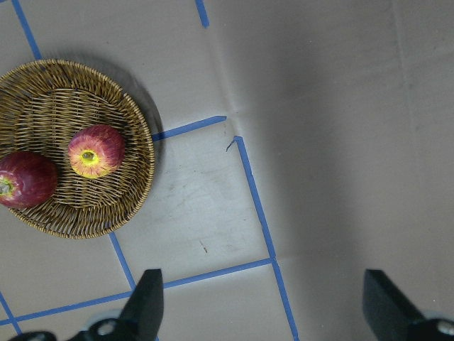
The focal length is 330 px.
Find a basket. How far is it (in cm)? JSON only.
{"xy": [52, 99], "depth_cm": 46.2}
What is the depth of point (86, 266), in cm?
54.2
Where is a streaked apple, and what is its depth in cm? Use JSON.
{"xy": [96, 147], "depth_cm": 41.0}
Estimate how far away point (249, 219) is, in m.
0.507
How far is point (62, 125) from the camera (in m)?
0.470
